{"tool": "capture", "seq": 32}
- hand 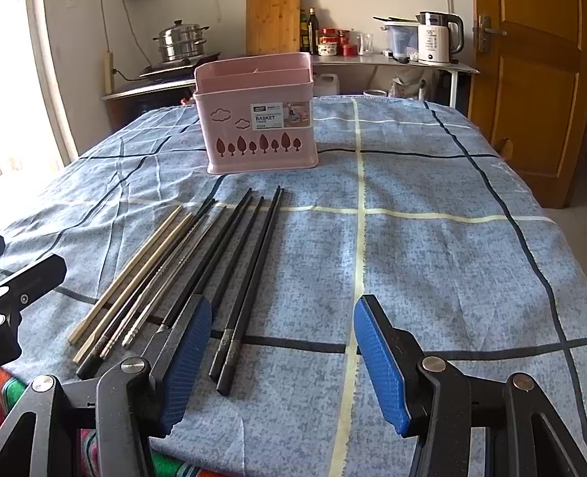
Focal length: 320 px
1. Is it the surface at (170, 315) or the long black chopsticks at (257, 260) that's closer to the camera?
The surface at (170, 315)
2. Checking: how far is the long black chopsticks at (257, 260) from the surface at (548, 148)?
70.4 inches
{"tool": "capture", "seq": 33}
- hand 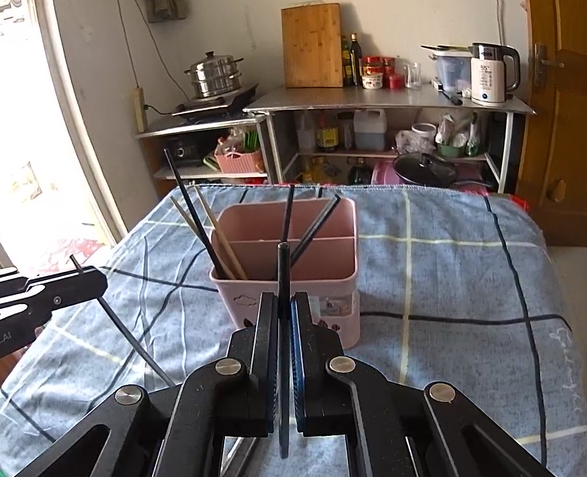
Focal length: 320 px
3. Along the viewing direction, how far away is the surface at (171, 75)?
63.3 inches
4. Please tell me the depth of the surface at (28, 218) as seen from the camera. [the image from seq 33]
102.8 inches
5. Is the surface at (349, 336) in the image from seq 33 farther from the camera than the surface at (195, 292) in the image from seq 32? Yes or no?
Yes
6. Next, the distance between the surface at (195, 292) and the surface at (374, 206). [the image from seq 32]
7.4 inches
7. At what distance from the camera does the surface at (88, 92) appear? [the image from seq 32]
50.0 inches
